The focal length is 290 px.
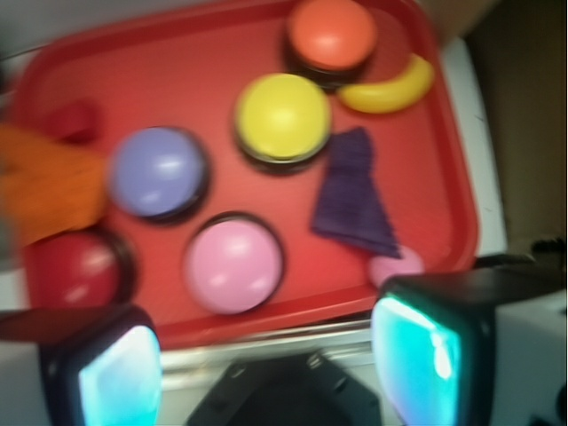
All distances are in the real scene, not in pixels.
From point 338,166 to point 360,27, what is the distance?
12.1 cm

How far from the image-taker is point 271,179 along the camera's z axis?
0.868ft

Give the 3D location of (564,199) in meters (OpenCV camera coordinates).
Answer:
(0.239, -0.015, 0.212)

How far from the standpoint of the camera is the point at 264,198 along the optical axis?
10.36 inches

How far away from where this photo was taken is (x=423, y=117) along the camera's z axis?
0.889 ft

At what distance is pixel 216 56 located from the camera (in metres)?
0.276

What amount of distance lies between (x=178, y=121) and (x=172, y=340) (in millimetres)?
194

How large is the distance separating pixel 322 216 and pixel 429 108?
0.148 metres

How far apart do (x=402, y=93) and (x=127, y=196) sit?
250 mm

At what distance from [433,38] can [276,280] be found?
269mm

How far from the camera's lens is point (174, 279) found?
0.256 metres

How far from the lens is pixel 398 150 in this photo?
0.268 m

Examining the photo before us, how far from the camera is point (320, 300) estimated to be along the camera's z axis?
252 millimetres

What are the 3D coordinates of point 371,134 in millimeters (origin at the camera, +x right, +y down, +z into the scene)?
(94, -77, 269)

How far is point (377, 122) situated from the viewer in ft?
0.885

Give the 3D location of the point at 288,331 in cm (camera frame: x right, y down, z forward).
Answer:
(1.6, 9.7, 24.8)

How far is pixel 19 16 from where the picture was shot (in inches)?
9.63

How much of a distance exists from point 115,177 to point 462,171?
11.53 inches

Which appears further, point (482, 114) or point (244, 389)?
point (482, 114)
